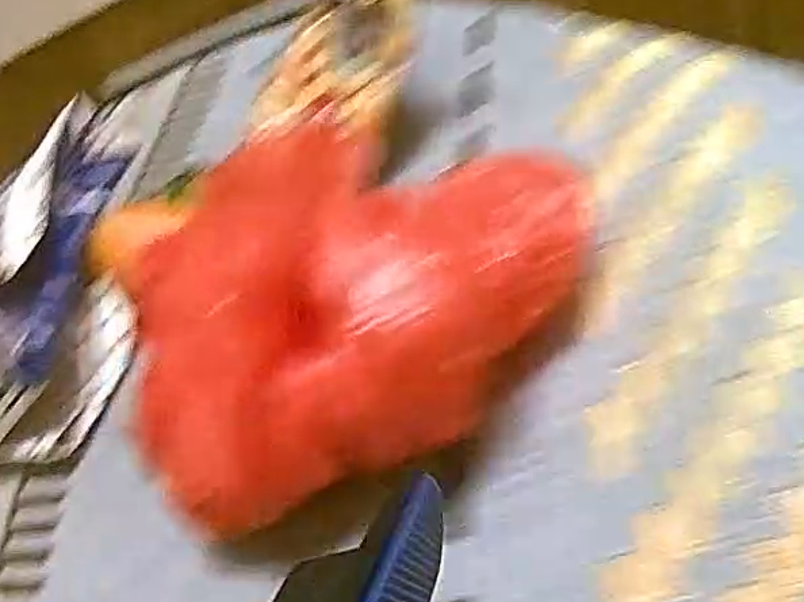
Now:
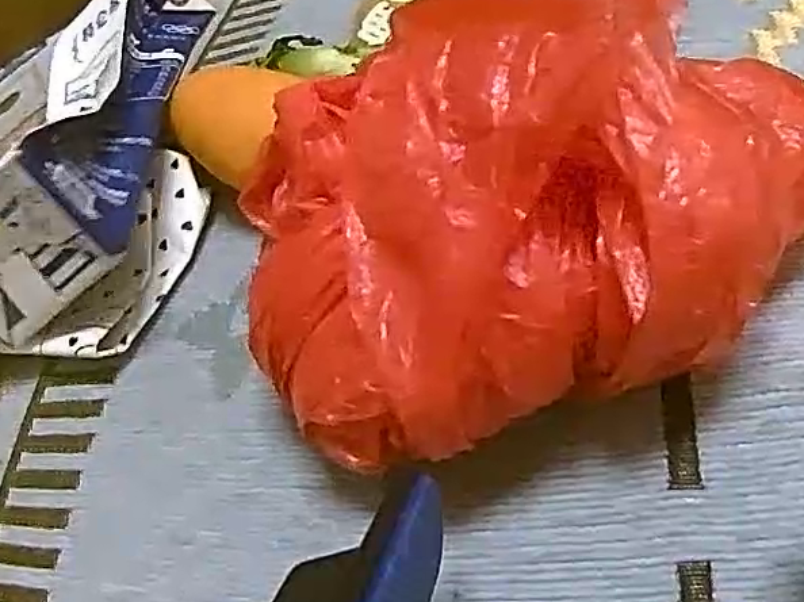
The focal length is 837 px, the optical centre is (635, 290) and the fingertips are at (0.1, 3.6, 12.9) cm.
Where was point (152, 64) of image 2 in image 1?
[74, 212]
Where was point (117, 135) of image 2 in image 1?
[45, 280]
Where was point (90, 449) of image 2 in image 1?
[55, 532]
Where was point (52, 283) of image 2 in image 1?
[2, 404]
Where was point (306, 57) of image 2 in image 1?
[194, 188]
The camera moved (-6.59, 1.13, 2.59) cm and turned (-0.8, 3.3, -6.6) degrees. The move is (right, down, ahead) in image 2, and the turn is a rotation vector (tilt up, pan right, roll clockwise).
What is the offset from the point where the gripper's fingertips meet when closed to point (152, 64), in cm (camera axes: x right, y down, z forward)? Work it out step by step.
Match in image 1: (74, 212)
Lens distortion: too large to triangulate
Depth ≈ 21.4 cm
Right of the camera ≈ -14.5 cm
Down from the camera ≈ -6.8 cm
Offset = (right, down, depth) - fingertips = (-14.5, -6.8, 21.4) - (0.1, 3.6, 12.9) = (-14.6, -10.4, 8.5) cm
Between the fingers? no
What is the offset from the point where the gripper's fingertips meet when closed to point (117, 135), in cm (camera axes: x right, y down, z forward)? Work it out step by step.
Match in image 1: (45, 280)
Lens distortion: too large to triangulate
Depth ≈ 19.0 cm
Right of the camera ≈ -13.9 cm
Down from the camera ≈ -4.1 cm
Offset = (right, down, depth) - fingertips = (-13.9, -4.1, 19.0) - (0.1, 3.6, 12.9) = (-14.0, -7.7, 6.1) cm
Between the fingers? no
